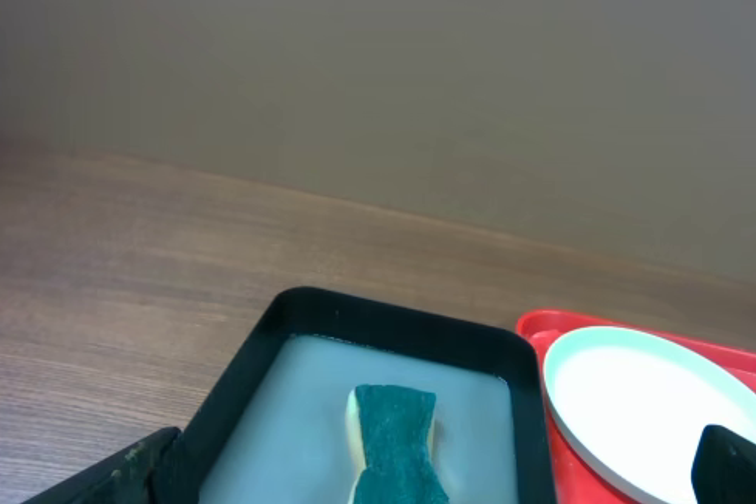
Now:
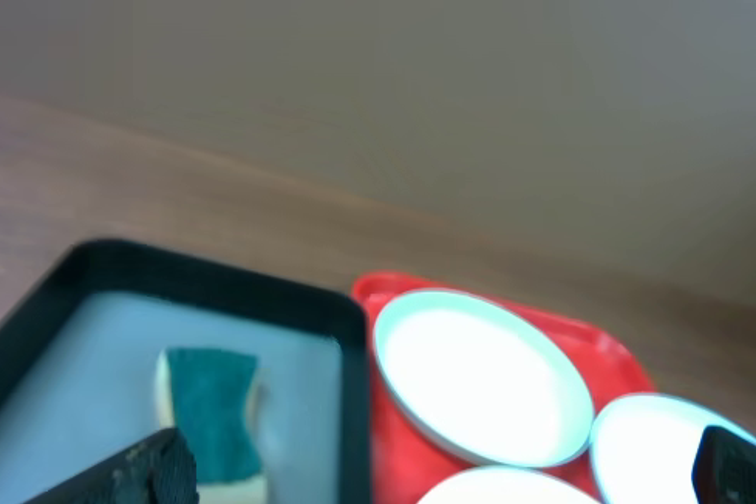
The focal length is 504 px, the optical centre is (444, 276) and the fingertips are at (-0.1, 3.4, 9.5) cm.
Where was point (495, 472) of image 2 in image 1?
out of view
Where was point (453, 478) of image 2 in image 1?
out of view
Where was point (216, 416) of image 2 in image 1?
[402, 452]
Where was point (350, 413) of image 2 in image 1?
[523, 454]
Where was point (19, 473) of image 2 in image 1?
out of view
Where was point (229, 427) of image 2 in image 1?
[415, 463]
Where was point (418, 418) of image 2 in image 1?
[598, 461]
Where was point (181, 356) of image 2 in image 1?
[368, 393]
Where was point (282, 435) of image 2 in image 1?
[461, 473]
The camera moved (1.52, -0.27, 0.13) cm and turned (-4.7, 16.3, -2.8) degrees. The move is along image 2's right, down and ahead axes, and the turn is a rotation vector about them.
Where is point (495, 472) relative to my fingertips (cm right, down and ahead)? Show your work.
In image 1: out of view, so can't triangulate
Depth ≈ 31.9 cm
Right of the camera = (x − centre x) × depth / focal length = (495 − 444) × 31.9 / 504 = 3.2 cm
Down from the camera = (y − centre y) × depth / focal length = (472 − 276) × 31.9 / 504 = 12.4 cm
From the fingertips = (right, down, depth) − fingertips = (3.2, 12.4, 31.9) − (-0.1, 3.4, 9.5) = (3.3, 9.0, 22.4) cm
Between the fingers? no
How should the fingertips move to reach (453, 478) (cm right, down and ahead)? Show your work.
In image 1: out of view, so can't triangulate
Depth ≈ 30.2 cm
Right of the camera = (x − centre x) × depth / focal length = (453 − 444) × 30.2 / 504 = 0.5 cm
Down from the camera = (y − centre y) × depth / focal length = (478 − 276) × 30.2 / 504 = 12.1 cm
From the fingertips = (right, down, depth) − fingertips = (0.5, 12.1, 30.2) − (-0.1, 3.4, 9.5) = (0.6, 8.7, 20.7) cm
Between the fingers? no
